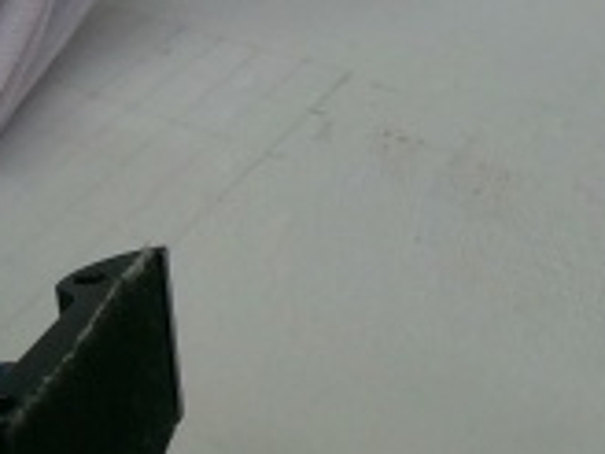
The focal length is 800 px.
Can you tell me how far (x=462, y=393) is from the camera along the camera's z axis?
17.7cm

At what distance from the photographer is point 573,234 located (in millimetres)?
206

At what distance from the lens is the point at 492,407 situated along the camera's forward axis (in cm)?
17.3

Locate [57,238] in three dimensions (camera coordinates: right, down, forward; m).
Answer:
(-0.070, 0.003, 0.238)

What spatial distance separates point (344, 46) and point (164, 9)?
0.084 metres

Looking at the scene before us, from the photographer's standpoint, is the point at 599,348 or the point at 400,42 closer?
the point at 599,348

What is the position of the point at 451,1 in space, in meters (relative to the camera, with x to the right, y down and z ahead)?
(0.057, -0.085, 0.302)

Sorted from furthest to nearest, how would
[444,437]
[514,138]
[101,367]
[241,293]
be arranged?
[514,138] > [241,293] > [444,437] > [101,367]

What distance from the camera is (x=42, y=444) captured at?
0.071 meters

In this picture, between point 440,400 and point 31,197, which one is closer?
point 440,400

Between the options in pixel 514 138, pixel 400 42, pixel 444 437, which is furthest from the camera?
pixel 400 42

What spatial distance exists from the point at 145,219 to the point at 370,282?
0.073m

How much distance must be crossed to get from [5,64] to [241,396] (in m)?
0.132

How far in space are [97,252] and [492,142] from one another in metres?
0.119

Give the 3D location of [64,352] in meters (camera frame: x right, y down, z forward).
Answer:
(-0.022, 0.012, 0.078)

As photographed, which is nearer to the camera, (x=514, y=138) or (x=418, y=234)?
(x=418, y=234)

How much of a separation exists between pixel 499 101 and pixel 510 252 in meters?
0.068

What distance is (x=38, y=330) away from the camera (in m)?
0.213

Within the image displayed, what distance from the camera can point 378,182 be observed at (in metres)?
0.234

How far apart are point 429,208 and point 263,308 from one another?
55 mm

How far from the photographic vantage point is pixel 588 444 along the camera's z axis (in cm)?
16.2

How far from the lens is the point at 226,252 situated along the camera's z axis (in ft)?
0.731

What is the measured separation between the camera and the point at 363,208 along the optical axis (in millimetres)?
227
